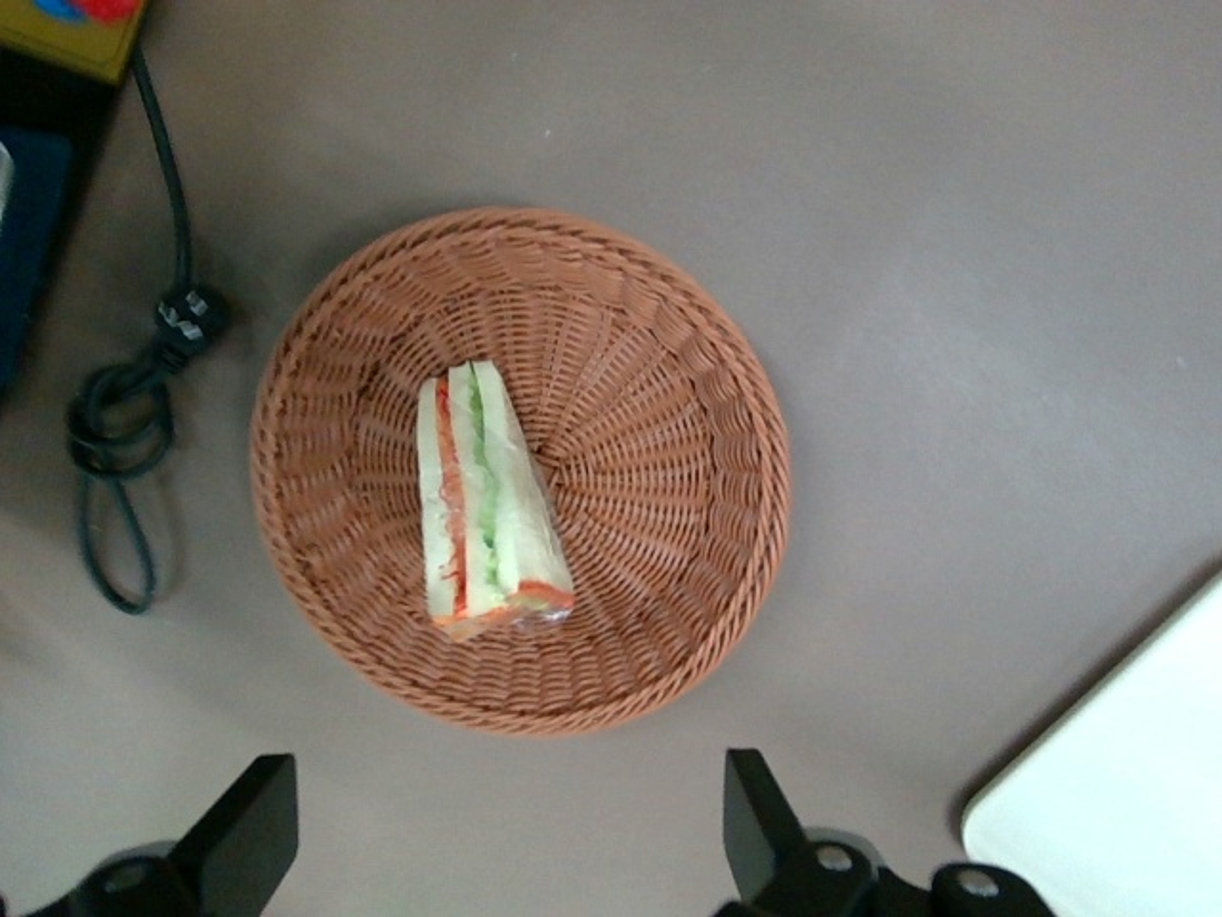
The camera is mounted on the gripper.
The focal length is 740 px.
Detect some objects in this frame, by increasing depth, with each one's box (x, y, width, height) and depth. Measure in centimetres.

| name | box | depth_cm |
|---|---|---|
| wrapped sandwich | [418, 361, 157, 279] | 34.5 |
| yellow box | [0, 0, 147, 84] | 37.1 |
| brown wicker basket | [252, 208, 538, 526] | 42.5 |
| black coiled cable | [67, 48, 162, 567] | 46.2 |
| white tray | [964, 577, 258, 340] | 47.2 |

